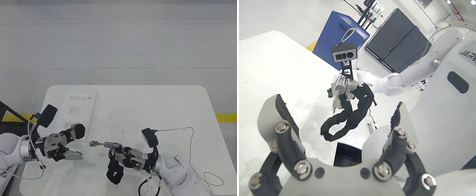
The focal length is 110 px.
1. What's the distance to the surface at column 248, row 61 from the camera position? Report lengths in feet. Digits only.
1.2
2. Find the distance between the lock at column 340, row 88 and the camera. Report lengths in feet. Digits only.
0.7
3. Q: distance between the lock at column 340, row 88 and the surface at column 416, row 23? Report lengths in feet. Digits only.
22.5
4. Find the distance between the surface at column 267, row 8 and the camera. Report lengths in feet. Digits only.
5.6
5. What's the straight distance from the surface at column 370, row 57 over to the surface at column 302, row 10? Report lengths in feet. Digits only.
8.1
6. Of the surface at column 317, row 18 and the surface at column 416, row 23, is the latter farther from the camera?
Yep
